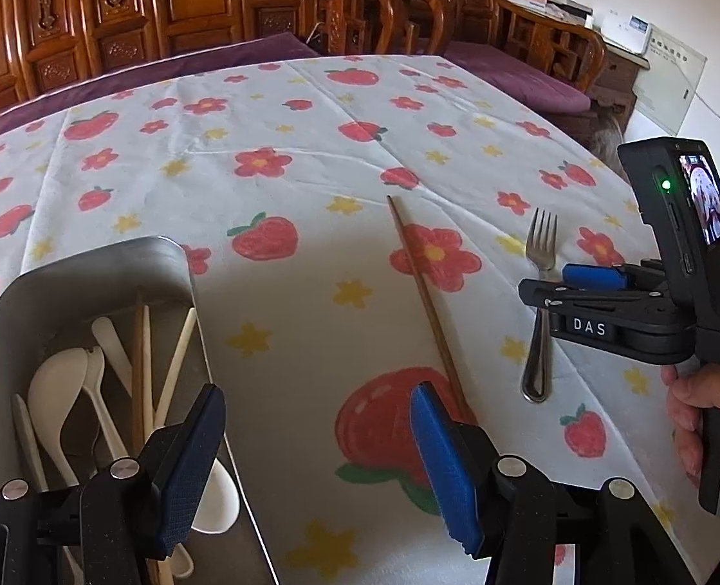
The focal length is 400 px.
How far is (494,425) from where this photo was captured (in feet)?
0.680

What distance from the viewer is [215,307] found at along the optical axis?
23.8 cm

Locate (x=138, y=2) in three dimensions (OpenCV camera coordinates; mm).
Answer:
(-617, -854, 785)

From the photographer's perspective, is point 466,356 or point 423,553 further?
point 466,356

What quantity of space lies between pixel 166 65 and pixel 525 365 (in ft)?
3.591

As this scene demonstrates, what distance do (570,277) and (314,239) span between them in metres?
0.194

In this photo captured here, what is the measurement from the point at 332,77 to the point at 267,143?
9.11 inches

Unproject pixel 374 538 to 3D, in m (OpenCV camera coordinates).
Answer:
(0.009, 0.116, 0.162)

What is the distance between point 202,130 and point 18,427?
0.353 meters

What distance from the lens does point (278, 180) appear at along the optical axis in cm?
33.2

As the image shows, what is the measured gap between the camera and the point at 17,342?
0.536 feet

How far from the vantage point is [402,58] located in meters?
0.636

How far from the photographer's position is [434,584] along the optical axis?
148 millimetres

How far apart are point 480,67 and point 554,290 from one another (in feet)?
3.170

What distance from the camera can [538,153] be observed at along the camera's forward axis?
1.439 ft

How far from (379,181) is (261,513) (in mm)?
282

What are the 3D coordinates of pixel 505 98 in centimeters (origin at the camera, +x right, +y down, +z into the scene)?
(24.6, -31.5, 56.4)

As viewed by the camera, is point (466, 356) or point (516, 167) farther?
point (516, 167)

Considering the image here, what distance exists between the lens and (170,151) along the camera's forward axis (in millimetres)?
355

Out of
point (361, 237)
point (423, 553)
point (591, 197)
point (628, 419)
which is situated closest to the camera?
point (423, 553)

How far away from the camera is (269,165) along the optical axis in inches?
13.67

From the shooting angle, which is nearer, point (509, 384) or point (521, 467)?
point (521, 467)

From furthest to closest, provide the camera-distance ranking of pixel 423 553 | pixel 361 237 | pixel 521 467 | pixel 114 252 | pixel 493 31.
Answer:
pixel 493 31 > pixel 361 237 > pixel 114 252 > pixel 423 553 > pixel 521 467
